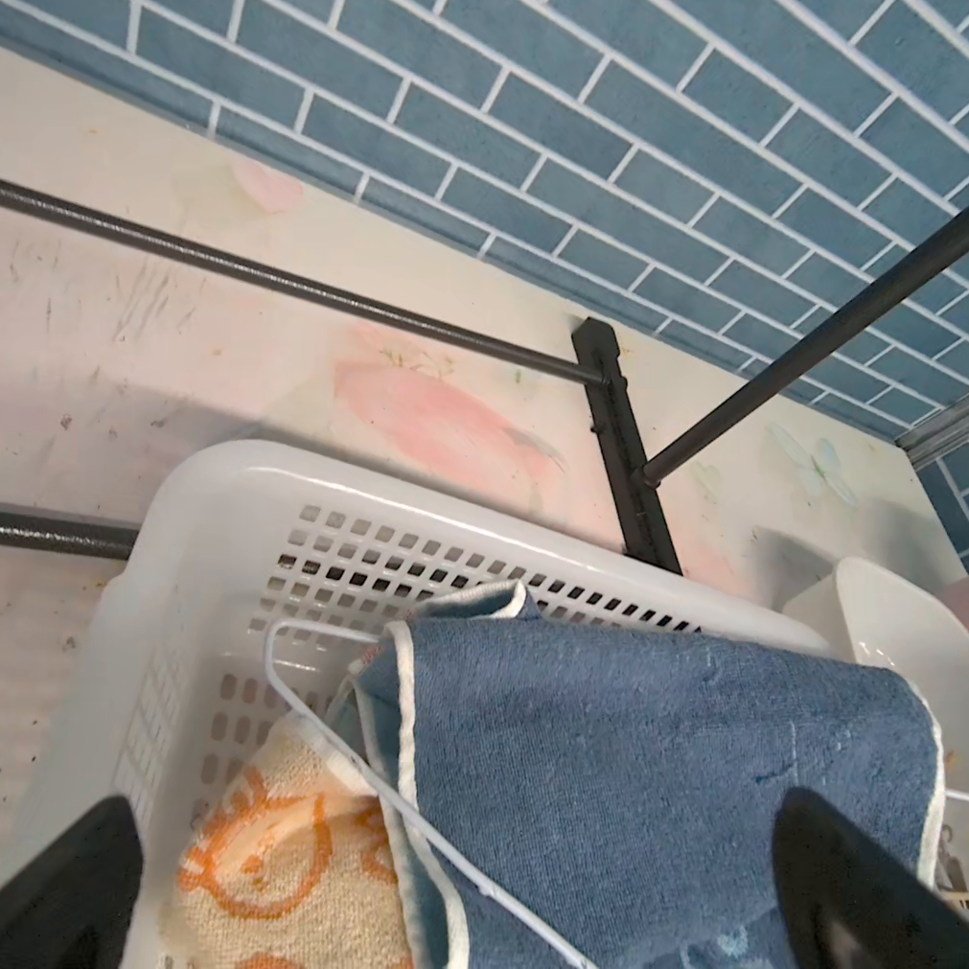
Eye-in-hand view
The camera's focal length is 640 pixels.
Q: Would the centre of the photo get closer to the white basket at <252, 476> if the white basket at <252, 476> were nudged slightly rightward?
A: Yes.
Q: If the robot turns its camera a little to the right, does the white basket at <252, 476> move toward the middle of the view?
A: No.
